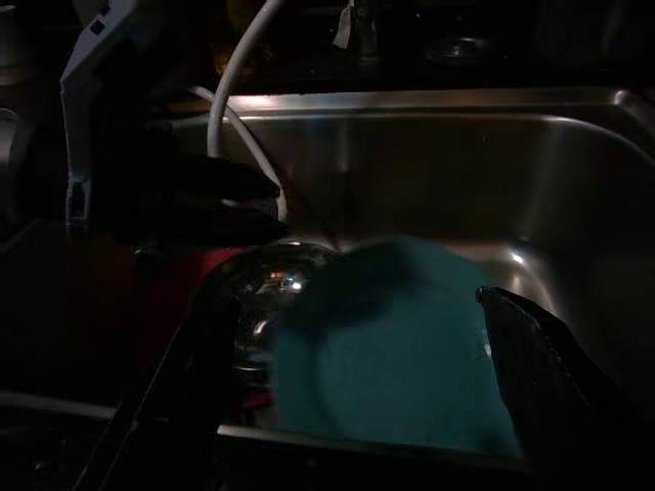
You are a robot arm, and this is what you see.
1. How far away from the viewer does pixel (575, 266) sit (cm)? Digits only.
40.4
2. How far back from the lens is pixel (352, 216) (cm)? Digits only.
47.1
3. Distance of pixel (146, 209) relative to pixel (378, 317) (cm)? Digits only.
18.3
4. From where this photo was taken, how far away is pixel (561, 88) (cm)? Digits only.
38.9
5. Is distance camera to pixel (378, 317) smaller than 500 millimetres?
Yes.
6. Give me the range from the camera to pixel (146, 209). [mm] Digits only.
200
